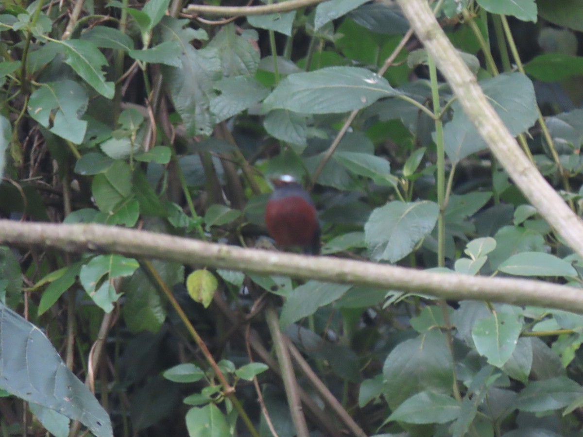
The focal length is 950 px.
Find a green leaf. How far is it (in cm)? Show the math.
Pixel: (329, 90)
Edge pixels: (263, 101), (397, 91)
Apparent size = sqrt((397 - 263)**2 + (101 - 91)**2) = 134 px
True size ~ 14.5 cm
Depth = focal length * true size / apparent size = 950 * 14.5 / 134 = 102.8 cm
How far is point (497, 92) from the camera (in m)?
1.016
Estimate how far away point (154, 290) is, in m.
1.105
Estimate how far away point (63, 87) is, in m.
1.025
